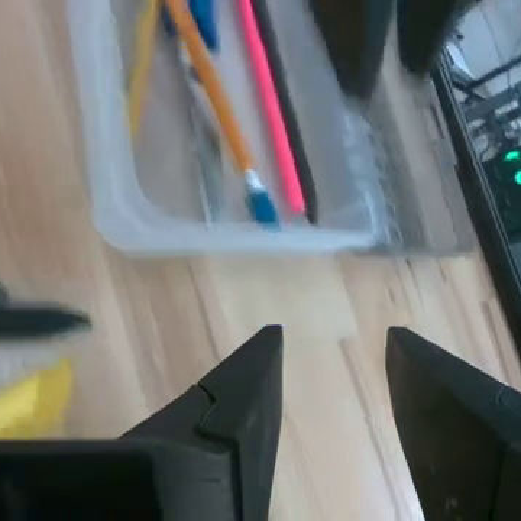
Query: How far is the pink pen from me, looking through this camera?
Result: 23.5 cm
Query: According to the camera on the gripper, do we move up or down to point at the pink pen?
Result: Up
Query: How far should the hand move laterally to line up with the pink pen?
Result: 1.9 cm to the left
